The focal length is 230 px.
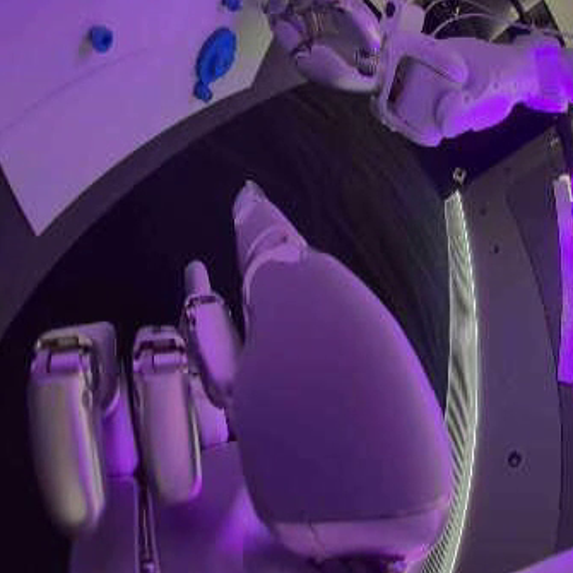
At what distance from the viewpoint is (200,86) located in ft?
0.79

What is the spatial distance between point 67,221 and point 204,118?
9.81 inches

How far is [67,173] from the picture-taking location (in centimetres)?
14.1

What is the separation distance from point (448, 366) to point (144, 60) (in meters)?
2.00

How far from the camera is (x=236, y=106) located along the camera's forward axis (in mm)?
403

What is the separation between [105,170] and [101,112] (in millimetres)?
67

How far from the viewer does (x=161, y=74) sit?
6.93 inches

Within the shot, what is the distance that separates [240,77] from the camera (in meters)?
0.33

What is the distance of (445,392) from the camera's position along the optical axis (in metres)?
1.38

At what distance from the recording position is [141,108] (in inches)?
7.25

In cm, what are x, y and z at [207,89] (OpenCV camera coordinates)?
(-9.7, -20.8, 25.0)

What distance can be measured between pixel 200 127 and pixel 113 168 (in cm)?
18.1

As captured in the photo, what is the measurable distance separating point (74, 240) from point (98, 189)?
0.206 feet

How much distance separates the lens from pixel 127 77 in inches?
5.56

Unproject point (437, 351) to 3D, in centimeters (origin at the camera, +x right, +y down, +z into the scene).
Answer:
(104.3, 34.1, 138.5)

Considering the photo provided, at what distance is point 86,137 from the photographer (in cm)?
14.0

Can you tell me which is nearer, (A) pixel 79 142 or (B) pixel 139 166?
(A) pixel 79 142

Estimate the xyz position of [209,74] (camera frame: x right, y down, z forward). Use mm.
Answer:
(-88, -209, 228)
